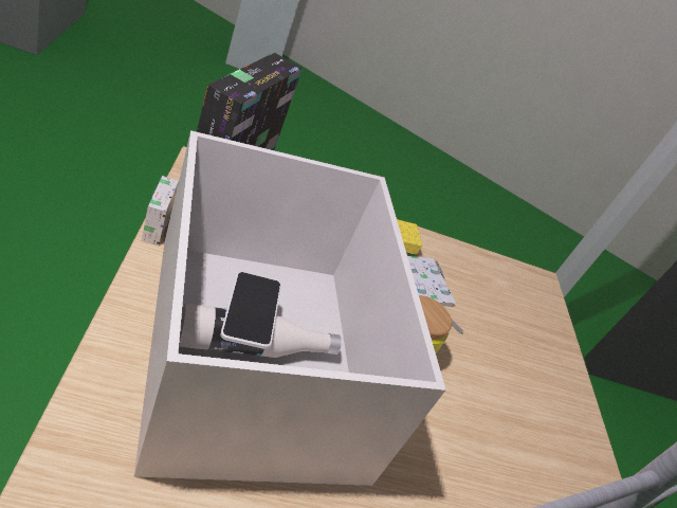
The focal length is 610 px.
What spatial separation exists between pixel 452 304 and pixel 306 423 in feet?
1.73

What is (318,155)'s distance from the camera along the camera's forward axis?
2.90 m

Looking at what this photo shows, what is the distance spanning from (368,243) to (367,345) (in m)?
0.16

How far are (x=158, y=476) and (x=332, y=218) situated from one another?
18.28 inches

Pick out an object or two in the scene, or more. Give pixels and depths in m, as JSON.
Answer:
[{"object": "phone", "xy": [252, 310], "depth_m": 0.866}, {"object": "bottle", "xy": [284, 339], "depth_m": 0.869}, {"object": "box", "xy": [160, 211], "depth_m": 0.948}]

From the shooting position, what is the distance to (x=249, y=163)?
90.3 cm

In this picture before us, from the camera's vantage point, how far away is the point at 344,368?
935 millimetres

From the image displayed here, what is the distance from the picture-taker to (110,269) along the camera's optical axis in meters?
1.96

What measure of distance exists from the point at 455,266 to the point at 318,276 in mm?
325

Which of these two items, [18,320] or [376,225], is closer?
[376,225]

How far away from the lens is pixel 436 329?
3.055 ft

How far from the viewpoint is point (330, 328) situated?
0.99 m

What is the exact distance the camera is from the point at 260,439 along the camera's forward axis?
69.4 centimetres

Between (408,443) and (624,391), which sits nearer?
(408,443)

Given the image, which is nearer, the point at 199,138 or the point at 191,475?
the point at 191,475

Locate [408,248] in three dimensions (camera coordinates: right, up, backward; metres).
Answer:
(0.139, 0.012, -1.196)

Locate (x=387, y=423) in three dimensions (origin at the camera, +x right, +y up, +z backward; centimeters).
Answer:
(5.7, -19.7, -70.6)

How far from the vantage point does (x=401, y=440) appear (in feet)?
2.42
